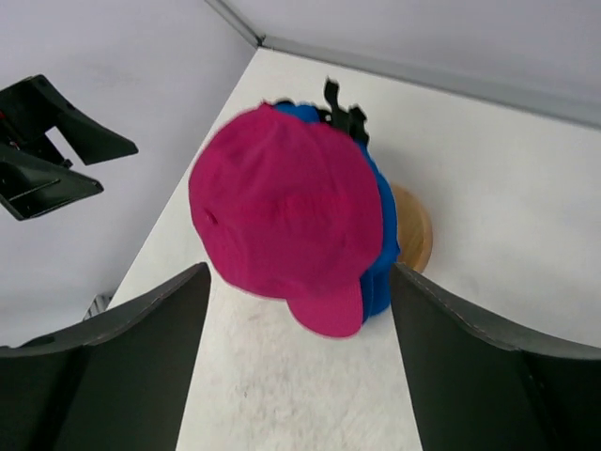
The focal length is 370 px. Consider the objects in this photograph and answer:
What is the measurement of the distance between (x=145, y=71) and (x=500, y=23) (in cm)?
64.4

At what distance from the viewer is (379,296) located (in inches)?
14.84

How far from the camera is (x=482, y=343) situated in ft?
0.239

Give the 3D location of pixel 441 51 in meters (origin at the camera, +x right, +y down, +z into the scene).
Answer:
(0.176, -0.225, 0.456)

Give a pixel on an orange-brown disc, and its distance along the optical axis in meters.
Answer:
(413, 235), 0.426 meters

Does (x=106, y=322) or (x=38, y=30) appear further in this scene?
(x=38, y=30)

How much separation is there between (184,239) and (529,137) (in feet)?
1.988

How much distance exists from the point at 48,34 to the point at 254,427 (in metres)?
0.714

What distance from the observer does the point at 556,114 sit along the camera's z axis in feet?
1.272

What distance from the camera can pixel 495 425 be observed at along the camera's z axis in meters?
0.069

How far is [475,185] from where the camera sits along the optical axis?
41.5 centimetres

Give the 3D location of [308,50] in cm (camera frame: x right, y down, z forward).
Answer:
(1.3, -33.7, 68.3)

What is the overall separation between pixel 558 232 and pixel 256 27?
701 millimetres

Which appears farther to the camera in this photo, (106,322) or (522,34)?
(522,34)

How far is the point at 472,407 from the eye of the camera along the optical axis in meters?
0.077

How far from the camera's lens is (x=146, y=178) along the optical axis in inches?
33.01

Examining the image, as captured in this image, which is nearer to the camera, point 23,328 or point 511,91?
point 511,91

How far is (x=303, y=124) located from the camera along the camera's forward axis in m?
0.298
